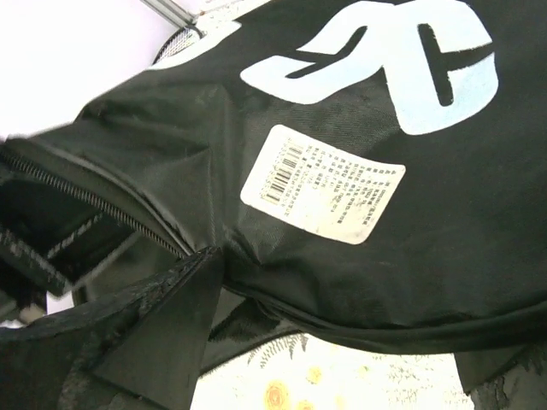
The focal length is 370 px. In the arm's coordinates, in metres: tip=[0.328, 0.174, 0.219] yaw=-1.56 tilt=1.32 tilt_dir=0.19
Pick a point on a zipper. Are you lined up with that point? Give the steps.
Zipper: at (20, 166)
Spot straight below the gripper: (472, 308)
Error right in the image ≈ -0.107 m
Error up in the image ≈ 0.038 m
Image right, in the arm's axes = (cos(yaw), sin(yaw)) = (cos(-1.56), sin(-1.56)) = (0.011, -1.000)
Image up, in the arm's axes = (-sin(yaw), cos(yaw)) = (1.000, 0.011)
Move = error right × image right + error up × image up = -0.107 × (0.011, -1.000) + 0.038 × (1.000, 0.011) = (0.037, 0.107) m
Target = tip + move = (0.328, 0.174) + (0.037, 0.107) = (0.365, 0.281) m
Distance to move = √(0.037² + 0.107²) = 0.113 m
Lined up (within 0.02 m)? 0.113 ≥ 0.02, so no
